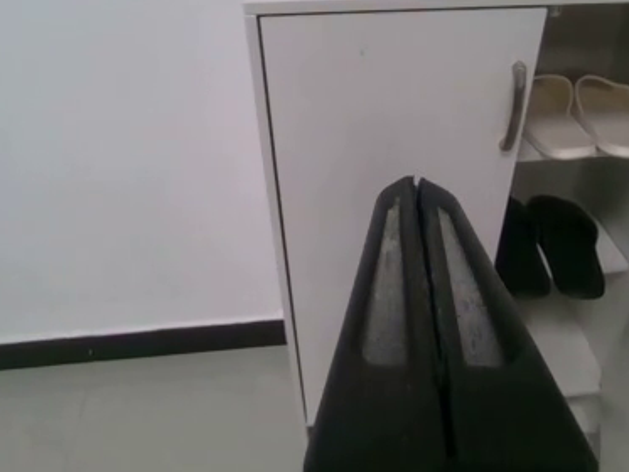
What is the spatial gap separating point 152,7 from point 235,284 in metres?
0.483

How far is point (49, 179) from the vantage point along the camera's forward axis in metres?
0.833

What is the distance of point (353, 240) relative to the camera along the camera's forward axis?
0.569 m

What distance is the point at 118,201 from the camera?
2.834 feet

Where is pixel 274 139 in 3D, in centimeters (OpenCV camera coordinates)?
(-3.4, -8.4, 48.0)

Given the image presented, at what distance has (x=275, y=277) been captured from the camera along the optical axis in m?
0.991

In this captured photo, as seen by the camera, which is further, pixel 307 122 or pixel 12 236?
pixel 12 236

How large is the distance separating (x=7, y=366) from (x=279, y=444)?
530mm

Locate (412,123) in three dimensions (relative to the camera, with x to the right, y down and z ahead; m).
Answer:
(0.089, -0.101, 0.487)

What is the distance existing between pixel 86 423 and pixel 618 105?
0.983m

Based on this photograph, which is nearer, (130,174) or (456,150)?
(456,150)

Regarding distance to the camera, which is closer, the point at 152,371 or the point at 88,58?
the point at 88,58

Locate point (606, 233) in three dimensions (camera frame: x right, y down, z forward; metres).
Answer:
(0.443, -0.003, 0.794)

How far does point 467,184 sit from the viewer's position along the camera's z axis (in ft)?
1.764

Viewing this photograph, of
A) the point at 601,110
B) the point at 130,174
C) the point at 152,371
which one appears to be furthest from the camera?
the point at 152,371

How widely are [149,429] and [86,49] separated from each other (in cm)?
63.4

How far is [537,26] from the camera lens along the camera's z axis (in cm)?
43.7

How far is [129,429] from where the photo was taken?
0.996 meters

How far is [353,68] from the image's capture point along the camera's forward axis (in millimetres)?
447

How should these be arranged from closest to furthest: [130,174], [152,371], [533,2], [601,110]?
[533,2]
[601,110]
[130,174]
[152,371]

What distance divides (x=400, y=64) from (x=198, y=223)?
529 mm

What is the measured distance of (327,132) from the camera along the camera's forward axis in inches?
19.04

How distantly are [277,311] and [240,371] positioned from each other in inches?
5.25
